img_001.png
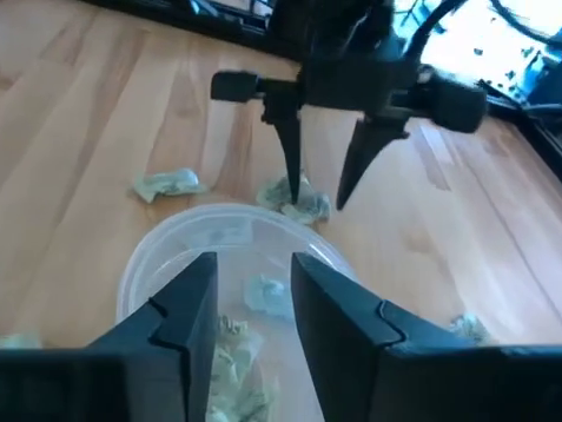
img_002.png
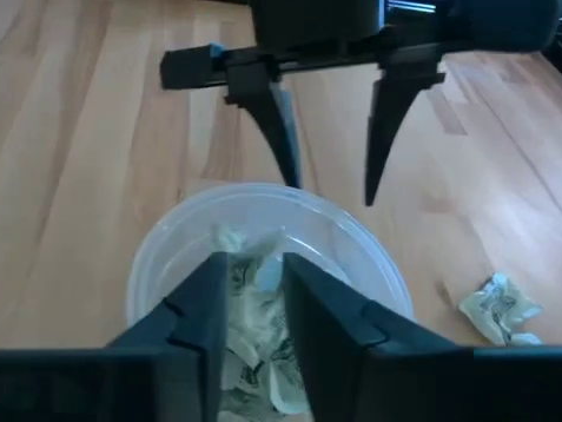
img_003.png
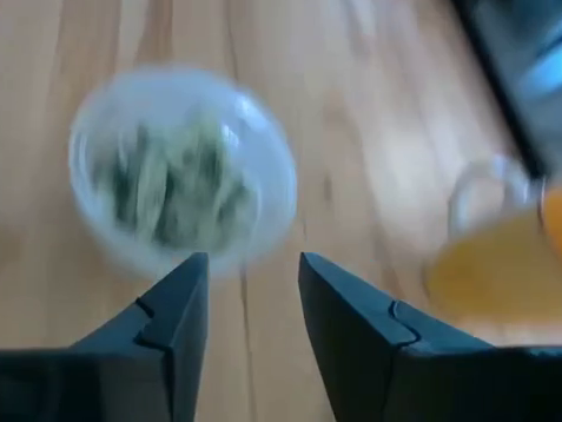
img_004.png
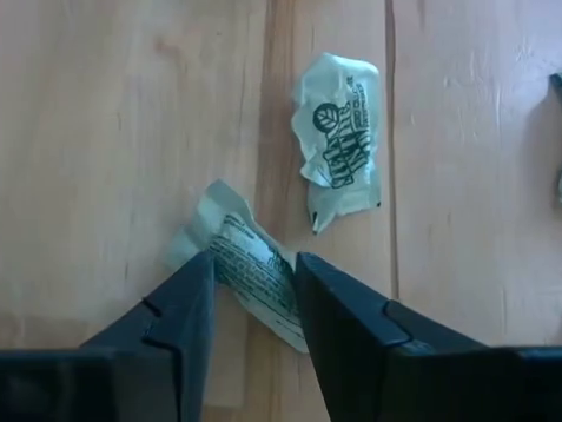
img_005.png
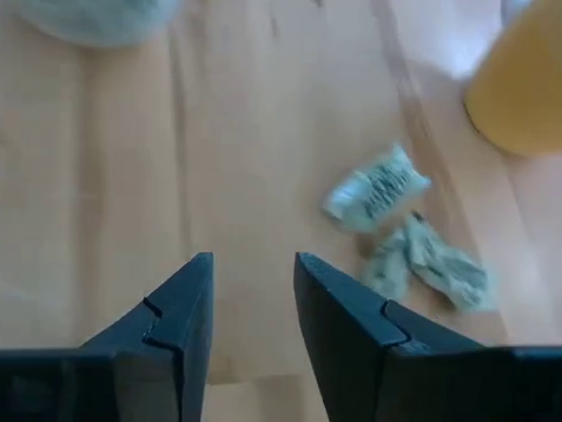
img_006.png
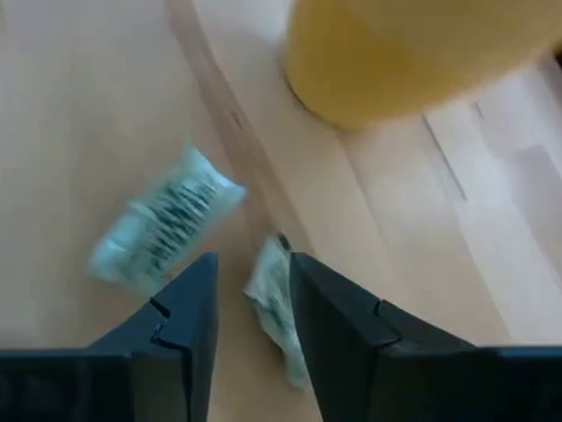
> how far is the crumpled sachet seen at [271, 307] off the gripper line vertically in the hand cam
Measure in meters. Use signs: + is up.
-0.021
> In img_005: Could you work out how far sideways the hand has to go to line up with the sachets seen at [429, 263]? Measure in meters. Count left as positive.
-0.080
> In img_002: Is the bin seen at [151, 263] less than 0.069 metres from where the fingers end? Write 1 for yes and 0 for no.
1
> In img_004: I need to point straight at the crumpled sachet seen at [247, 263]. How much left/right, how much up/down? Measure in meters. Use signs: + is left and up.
[0.004, 0.004]
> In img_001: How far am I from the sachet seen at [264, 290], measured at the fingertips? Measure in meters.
0.149
